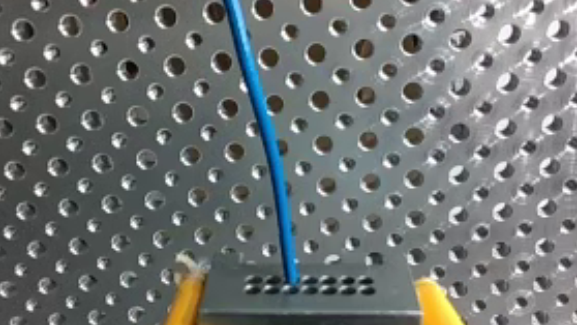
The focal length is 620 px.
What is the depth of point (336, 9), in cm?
25.6
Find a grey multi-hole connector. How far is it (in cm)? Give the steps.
Location: (338, 317)
Opposite edges: (201, 310), (420, 317)
Span in the image = sqrt((420 - 201)**2 + (317 - 310)**2) = 219 px
Actual span ~ 4.4 cm
Depth = focal length * actual span / span in the image = 620 * 4.4 / 219 = 12.5 cm
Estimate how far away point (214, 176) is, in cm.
28.7
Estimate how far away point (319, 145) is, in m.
0.285
